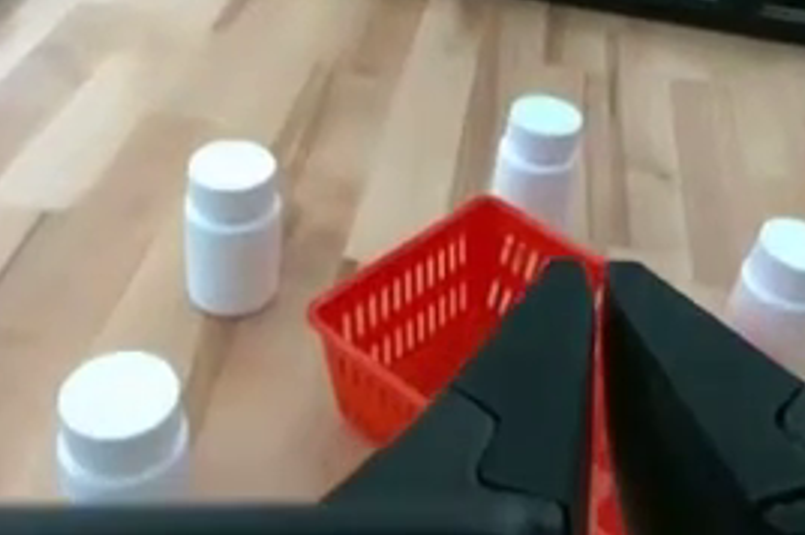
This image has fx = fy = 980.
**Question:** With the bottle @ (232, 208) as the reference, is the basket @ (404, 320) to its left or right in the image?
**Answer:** Right

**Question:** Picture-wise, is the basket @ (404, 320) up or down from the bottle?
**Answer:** Down

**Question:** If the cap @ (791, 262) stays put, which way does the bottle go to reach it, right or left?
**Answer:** Right

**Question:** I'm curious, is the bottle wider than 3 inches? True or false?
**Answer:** False

